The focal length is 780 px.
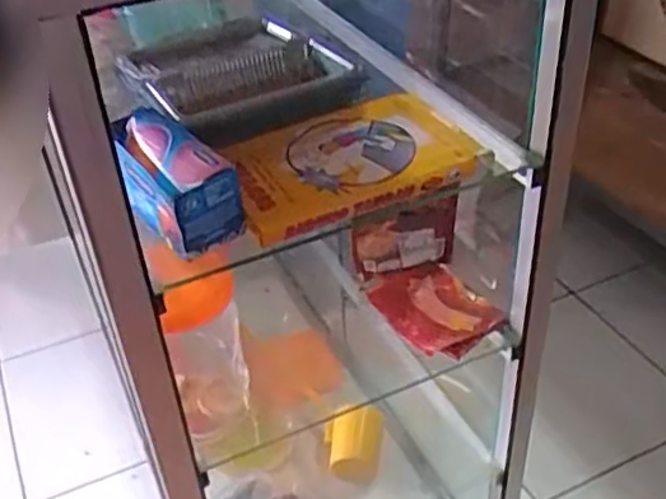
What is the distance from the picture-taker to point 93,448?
149.4 centimetres

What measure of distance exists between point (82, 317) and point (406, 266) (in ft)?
3.661

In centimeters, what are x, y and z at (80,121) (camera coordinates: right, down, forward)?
(-15.3, -7.7, 47.0)

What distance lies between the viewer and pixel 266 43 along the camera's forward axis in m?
0.823

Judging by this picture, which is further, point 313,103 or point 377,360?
point 377,360

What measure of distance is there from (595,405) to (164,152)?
1213 mm

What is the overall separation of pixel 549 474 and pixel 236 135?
1067 millimetres

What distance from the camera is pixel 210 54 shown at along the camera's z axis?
826 millimetres

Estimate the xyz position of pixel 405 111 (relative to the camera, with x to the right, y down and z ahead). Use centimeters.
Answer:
(6.5, -12.4, 70.5)

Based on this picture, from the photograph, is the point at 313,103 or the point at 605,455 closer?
the point at 313,103

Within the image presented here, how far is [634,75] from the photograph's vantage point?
209.0 centimetres

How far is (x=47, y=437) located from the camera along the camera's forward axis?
5.104ft

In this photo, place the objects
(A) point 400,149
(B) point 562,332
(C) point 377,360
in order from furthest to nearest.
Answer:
(B) point 562,332 → (C) point 377,360 → (A) point 400,149

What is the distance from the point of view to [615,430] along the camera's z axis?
1517 mm

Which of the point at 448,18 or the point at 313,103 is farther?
the point at 448,18

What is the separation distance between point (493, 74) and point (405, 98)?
0.734 meters

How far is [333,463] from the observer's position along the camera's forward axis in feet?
4.015

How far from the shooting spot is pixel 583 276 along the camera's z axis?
1.826 meters

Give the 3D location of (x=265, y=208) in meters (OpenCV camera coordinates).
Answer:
(-0.052, -0.032, 0.600)

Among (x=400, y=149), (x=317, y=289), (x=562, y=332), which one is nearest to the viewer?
(x=400, y=149)

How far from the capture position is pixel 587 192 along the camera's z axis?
1648 mm

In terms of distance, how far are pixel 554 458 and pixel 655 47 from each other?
128.8 centimetres

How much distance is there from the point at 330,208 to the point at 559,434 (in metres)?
1.116
